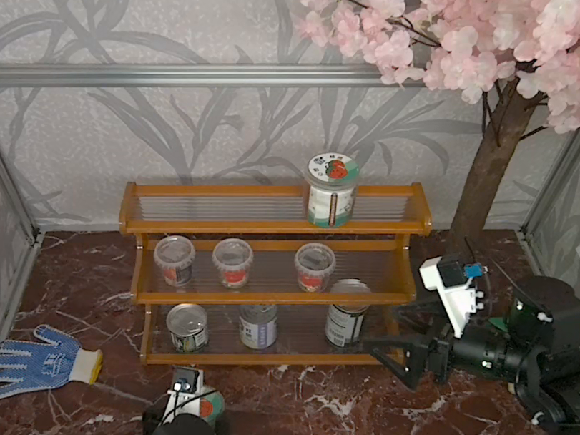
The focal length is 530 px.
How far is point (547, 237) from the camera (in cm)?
122.0
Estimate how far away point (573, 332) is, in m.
0.53
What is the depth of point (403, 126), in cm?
107.7
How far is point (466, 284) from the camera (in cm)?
59.8
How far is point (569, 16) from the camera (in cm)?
48.3
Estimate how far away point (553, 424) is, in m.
0.52
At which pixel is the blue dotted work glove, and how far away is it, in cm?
(18, 368), 99.3 cm
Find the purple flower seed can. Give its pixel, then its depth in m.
(259, 325), 0.957 m
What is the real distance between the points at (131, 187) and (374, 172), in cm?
56.0
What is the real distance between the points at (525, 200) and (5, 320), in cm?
119.1
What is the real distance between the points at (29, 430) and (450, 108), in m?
1.00
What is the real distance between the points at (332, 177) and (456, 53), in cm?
23.0
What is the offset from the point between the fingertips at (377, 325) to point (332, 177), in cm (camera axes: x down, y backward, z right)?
-21.1, -9.6, -4.4
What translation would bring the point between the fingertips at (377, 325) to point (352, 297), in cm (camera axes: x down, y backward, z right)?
-2.5, -24.5, 1.1
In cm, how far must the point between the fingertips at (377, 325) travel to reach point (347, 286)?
25.4
